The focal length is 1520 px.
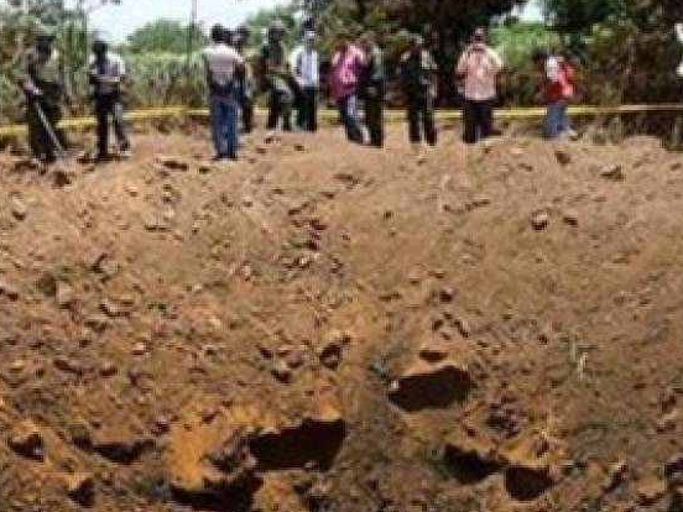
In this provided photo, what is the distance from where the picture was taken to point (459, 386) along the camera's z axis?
10405mm

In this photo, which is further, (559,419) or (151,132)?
(151,132)

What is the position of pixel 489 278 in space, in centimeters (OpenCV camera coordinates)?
(109, 17, 1111)

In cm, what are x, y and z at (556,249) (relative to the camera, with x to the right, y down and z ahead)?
(159, -5, 1124)

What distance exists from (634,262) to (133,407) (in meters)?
3.71

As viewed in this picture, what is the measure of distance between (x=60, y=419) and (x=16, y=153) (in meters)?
7.20

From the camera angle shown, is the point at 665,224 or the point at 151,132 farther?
the point at 151,132

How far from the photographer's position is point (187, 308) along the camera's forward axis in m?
10.9

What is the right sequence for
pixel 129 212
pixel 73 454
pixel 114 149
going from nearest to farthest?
1. pixel 73 454
2. pixel 129 212
3. pixel 114 149

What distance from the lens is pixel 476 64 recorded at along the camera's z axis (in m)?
13.4

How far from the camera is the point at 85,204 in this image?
11.4 meters

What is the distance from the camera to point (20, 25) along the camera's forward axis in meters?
21.5

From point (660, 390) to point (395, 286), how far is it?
7.68 ft

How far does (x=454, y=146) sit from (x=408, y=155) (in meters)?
0.39

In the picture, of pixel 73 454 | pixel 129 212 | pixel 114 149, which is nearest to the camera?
pixel 73 454

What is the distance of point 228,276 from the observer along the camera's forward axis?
11.3 m

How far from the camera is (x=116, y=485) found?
31.3 feet

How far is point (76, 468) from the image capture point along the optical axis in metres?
9.45

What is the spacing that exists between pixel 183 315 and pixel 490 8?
43.3 feet

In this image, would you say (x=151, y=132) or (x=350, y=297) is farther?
(x=151, y=132)

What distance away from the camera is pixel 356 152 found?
1276 centimetres

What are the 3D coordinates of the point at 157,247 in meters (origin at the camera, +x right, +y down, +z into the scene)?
(-1.36, -0.06, 11.28)

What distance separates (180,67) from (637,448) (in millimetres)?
13637
